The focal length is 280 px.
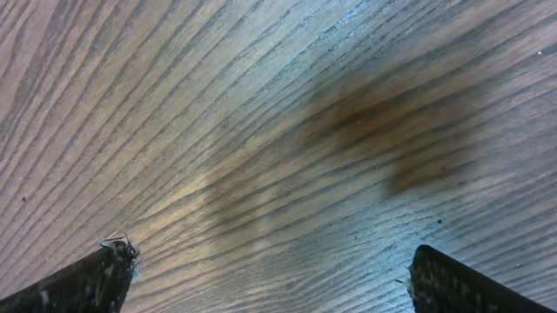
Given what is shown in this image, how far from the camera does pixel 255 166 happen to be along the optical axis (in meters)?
0.135

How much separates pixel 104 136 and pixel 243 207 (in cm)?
8.8

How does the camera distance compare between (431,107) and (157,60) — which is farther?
(157,60)

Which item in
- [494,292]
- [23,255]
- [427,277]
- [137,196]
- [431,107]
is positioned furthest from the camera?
[23,255]

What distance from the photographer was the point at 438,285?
80mm

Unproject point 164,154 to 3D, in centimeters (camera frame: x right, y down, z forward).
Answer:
(-5.9, -0.1, 14.8)

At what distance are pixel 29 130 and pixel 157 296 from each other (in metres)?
0.129

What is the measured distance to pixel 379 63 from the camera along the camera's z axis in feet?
0.358

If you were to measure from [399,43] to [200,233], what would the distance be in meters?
0.132

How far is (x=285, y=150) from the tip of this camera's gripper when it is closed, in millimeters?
51

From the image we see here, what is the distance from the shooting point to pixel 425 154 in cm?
11.3

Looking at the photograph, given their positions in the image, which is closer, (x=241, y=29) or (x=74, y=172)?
(x=241, y=29)

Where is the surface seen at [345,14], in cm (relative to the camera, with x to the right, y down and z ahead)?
(2.7, -5.4, 10.8)

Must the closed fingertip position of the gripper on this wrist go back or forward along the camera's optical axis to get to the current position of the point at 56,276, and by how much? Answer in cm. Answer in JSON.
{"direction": "back", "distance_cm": 2.7}

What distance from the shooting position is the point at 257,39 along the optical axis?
0.391ft

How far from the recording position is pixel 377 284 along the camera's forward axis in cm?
13.5

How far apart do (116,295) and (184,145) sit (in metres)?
0.074

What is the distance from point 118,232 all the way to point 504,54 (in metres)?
0.209

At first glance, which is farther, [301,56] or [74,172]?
[74,172]

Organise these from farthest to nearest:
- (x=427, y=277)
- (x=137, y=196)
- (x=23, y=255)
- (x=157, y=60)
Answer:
(x=23, y=255) → (x=137, y=196) → (x=157, y=60) → (x=427, y=277)

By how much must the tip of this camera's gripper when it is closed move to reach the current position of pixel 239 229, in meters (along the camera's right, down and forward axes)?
(-0.019, 0.004, 0.053)

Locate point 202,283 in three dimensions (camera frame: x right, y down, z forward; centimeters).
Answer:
(-4.3, 7.6, 16.5)

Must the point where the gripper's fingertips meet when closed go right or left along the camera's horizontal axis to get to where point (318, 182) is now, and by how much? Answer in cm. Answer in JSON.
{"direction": "right", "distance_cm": 2.0}

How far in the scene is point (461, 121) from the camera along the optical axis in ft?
0.350

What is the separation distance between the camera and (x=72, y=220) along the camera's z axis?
18.1 centimetres

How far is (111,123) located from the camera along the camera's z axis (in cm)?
15.2

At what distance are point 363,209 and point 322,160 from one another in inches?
1.15
